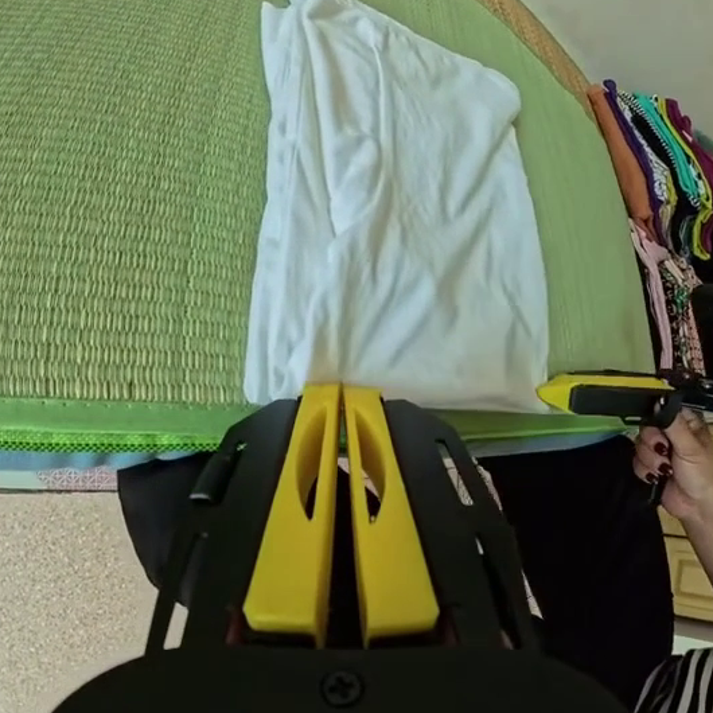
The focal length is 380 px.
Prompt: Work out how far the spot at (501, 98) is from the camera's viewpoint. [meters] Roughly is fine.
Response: Depth: 0.51 meters.

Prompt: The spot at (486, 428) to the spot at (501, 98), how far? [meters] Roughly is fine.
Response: I'd say 0.52 meters.

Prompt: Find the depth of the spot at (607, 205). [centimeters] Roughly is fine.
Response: Close to 88 centimeters.

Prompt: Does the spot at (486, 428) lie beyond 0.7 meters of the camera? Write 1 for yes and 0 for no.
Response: 0

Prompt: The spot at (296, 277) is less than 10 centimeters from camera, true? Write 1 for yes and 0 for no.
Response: 0

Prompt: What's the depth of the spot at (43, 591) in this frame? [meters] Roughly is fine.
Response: Roughly 0.62 meters.

